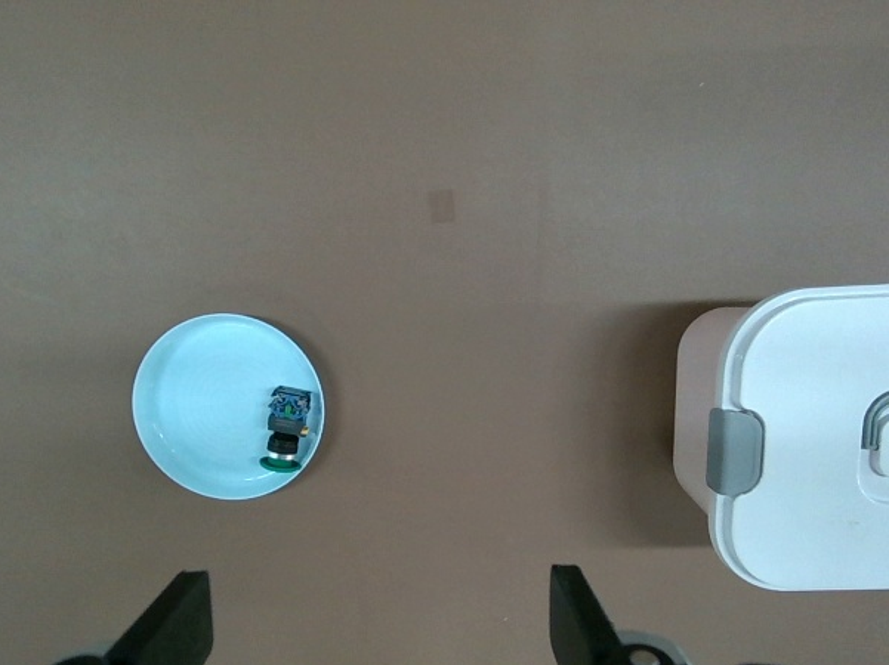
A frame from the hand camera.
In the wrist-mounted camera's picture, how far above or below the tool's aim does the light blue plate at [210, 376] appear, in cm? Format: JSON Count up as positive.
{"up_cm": 1.2}
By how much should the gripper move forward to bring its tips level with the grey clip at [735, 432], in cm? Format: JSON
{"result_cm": 25.4}
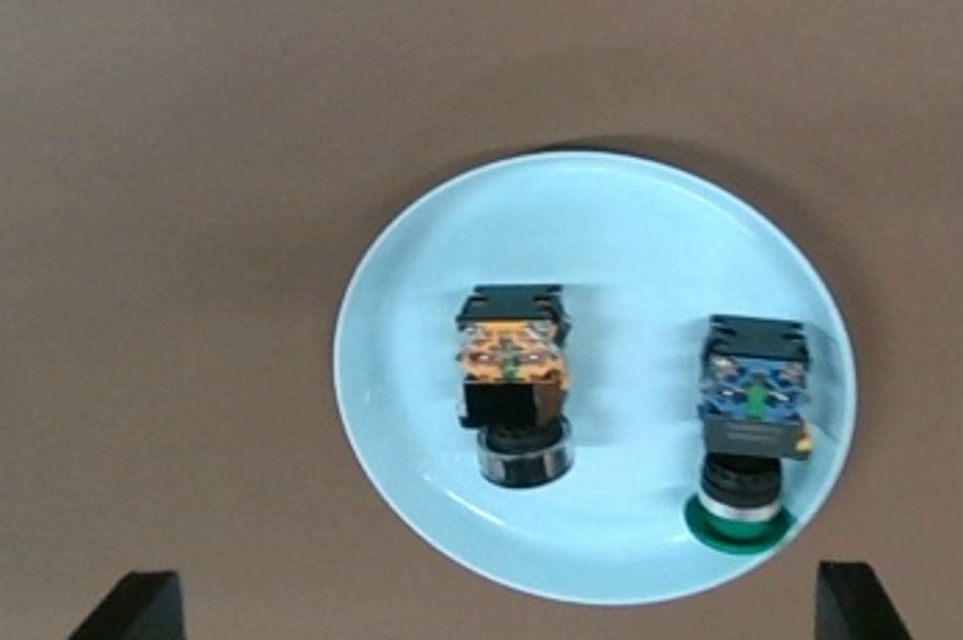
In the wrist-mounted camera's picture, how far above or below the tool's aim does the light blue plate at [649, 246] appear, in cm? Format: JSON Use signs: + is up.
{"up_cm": 2.2}
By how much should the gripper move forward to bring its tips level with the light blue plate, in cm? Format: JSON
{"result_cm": 21.1}
